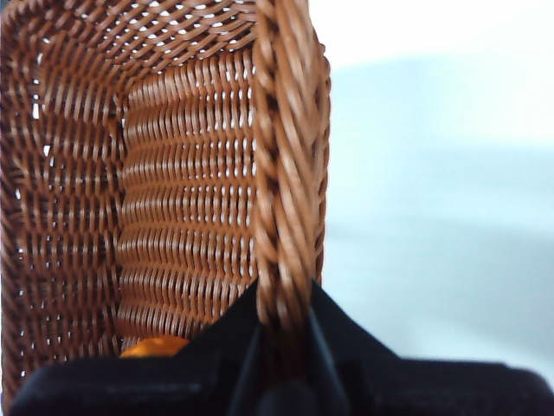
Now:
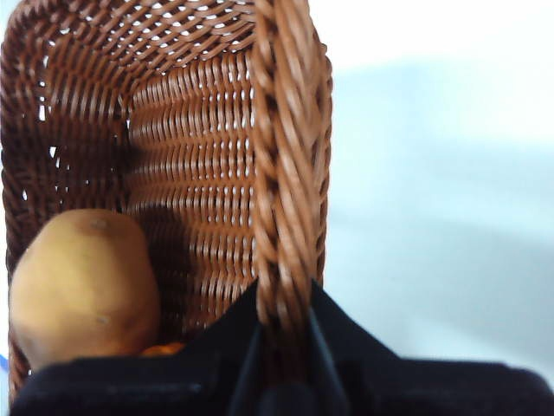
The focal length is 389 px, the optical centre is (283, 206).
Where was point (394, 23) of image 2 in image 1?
[352, 48]
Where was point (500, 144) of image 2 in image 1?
[453, 158]
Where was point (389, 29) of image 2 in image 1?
[347, 53]
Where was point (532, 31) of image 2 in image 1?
[479, 50]
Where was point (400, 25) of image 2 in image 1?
[357, 50]
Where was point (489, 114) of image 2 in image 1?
[441, 131]
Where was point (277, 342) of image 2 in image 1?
on the gripper
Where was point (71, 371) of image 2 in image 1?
on the gripper
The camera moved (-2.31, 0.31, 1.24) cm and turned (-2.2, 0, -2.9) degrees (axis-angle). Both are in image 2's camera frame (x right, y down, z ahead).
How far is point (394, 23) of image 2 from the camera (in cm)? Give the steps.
In image 1: (352, 48)
Lens distortion: small
With the camera's turn undone = (352, 48) rotated by (2.2, 0, 2.9) degrees = (362, 34)
Shift in x = 362 − 394 = -32 px
Pixels from centre = 362 − 283 = 79 px
Depth = (focal length × move right − pixels from centre × move ahead) / shift = (389 × (-2.31) − 79 × 1.24) / (-32) = (-898.59 − 97.96) / (-32) = -996.55 / (-32) = 31.1 cm
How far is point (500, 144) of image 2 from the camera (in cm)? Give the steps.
In image 1: (453, 158)
Lens distortion: small
With the camera's turn undone = (453, 158) rotated by (2.2, 0, 2.9) degrees = (456, 151)
Shift in x = 456 − 500 = -44 px
Pixels from centre = 456 − 283 = 173 px
Depth = (focal length × move right − pixels from centre × move ahead) / shift = (389 × (-2.31) − 173 × 1.24) / (-44) = (-898.59 − 214.52) / (-44) = -1113.11 / (-44) = 25.3 cm
